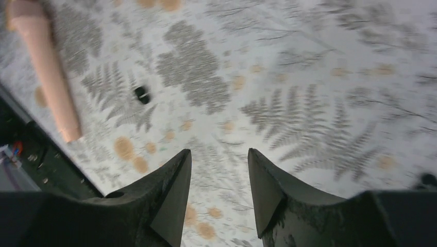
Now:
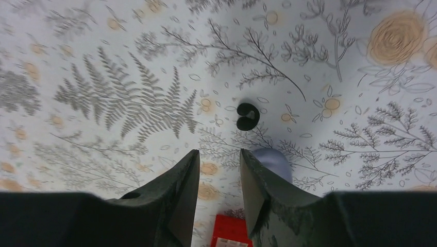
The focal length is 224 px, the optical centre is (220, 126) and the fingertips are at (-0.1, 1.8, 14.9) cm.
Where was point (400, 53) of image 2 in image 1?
out of view
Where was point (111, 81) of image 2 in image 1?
[303, 112]
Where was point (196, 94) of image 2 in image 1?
[380, 150]
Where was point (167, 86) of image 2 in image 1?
[355, 134]
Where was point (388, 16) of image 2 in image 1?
out of view
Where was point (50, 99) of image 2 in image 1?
[236, 108]
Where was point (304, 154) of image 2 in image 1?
out of view
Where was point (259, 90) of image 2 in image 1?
out of view
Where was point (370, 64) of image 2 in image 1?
out of view
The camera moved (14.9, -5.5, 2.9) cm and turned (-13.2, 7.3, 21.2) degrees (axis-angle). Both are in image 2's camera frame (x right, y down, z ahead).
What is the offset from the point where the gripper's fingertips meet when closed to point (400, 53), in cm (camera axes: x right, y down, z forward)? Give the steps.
Match in image 1: out of view, so can't triangulate
Depth by eye ~ 17.4 cm
Right of the camera ~ 14.2 cm
Down from the camera ~ -5.8 cm
From the fingertips = (right, down, depth) - fingertips = (14.2, -5.8, 17.4) - (-0.1, 1.8, 14.9) = (14.3, -7.6, 2.5) cm
Between the fingers? no
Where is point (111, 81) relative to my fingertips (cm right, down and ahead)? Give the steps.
Match in image 1: (303, 112)
Lens distortion: small
Corrected for the turn = (303, 112) rotated by (13.2, -7.3, -21.2) degrees = (256, 36)
Parallax in x = 256 - 111 = 145 px
Pixels from centre = 256 - 220 = 36 px
Depth = (focal length * move right - pixels from centre * move ahead) / parallax = (224 * 14.9 - 36 * 2.9) / 145 = (3337.6 - 104.4) / 145 = 3233.2 / 145 = 22.3 cm
Right of the camera ~ -11.0 cm
Down from the camera ~ -4.5 cm
From the fingertips = (right, down, depth) - fingertips = (-11.0, -4.5, 22.3) - (-0.1, 1.8, 14.9) = (-10.9, -6.3, 7.4) cm
Between the fingers? no
